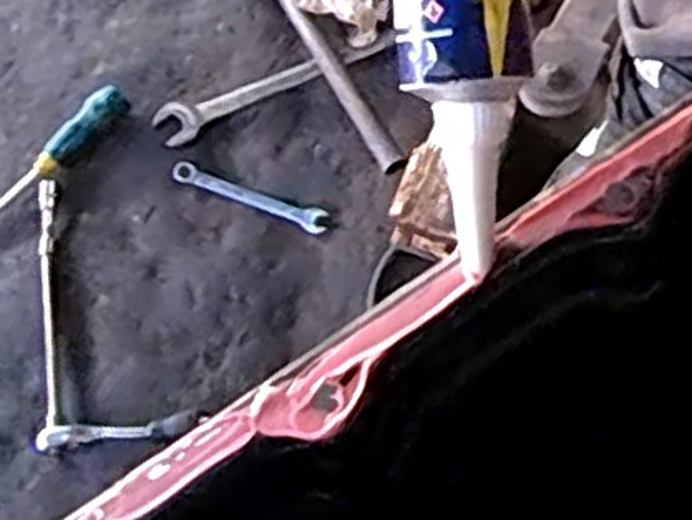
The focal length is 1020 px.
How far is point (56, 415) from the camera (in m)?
0.779
